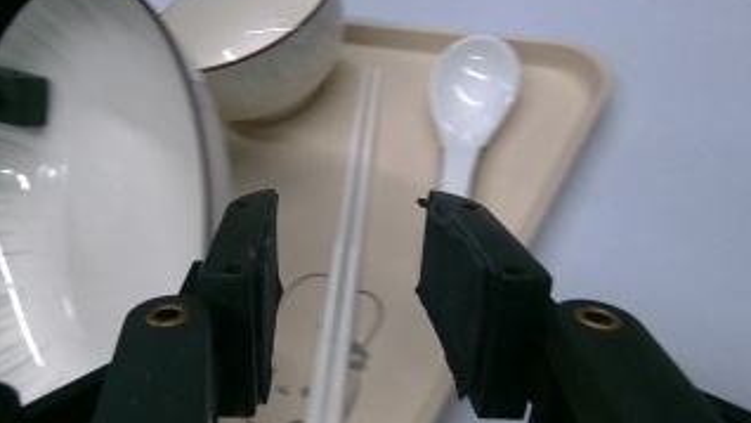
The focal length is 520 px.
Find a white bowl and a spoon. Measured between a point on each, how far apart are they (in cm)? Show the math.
White bowl: pixel (256, 20), depth ≈ 33.8 cm
Spoon: pixel (475, 76), depth ≈ 25.6 cm
Difference across the image ≈ 13.2 cm
Depth difference = 33.8 − 25.6 = 8.2 cm
Straight-line distance = √(difference across the image² + depth difference²) = √(13.2² + 8.2²) = 15.5 cm
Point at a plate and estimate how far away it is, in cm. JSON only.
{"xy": [93, 192], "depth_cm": 22.3}
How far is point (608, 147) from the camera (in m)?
0.226
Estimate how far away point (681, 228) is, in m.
0.195
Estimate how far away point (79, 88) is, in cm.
22.2
